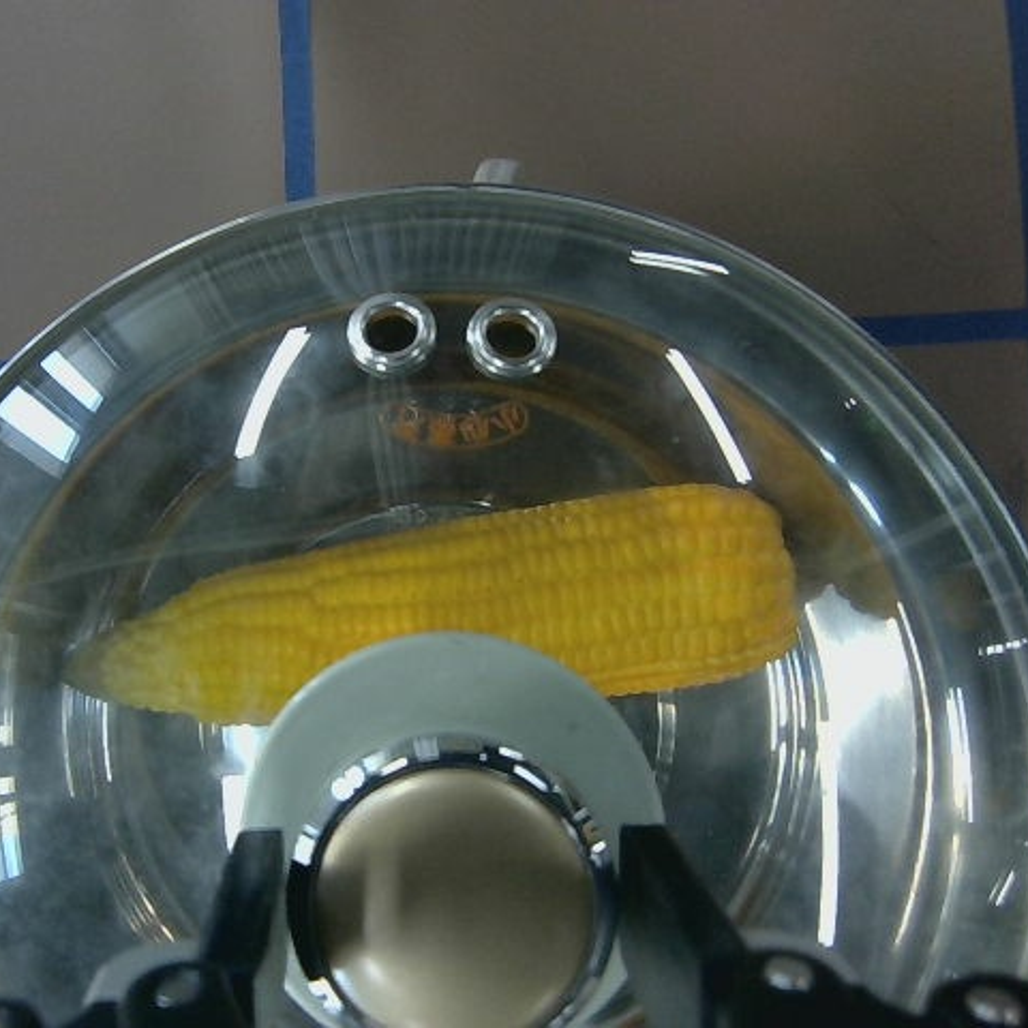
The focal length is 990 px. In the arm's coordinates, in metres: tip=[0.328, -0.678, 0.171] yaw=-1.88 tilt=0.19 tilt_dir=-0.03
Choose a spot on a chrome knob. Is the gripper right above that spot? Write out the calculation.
Chrome knob: at (452, 889)
Spot straight below the gripper: (450, 879)
Offset right in the image ≈ 0.001 m
Offset up in the image ≈ 0.004 m
Image right, in the arm's axes = (cos(yaw), sin(yaw)) = (cos(-1.88), sin(-1.88)) = (-0.304, -0.953)
Image up, in the arm's axes = (-sin(yaw), cos(yaw)) = (0.953, -0.304)
Move = offset right · image right + offset up · image up = 0.001 · (-0.304, -0.953) + 0.004 · (0.953, -0.304) = (0.004, -0.002) m
New position = tip + move = (0.328, -0.678) + (0.004, -0.002) = (0.332, -0.680) m
Length of the move = √(0.004² + (-0.002)²) = 0.004 m
Lined up (within 0.02 m)? 0.004 < 0.02, so yes
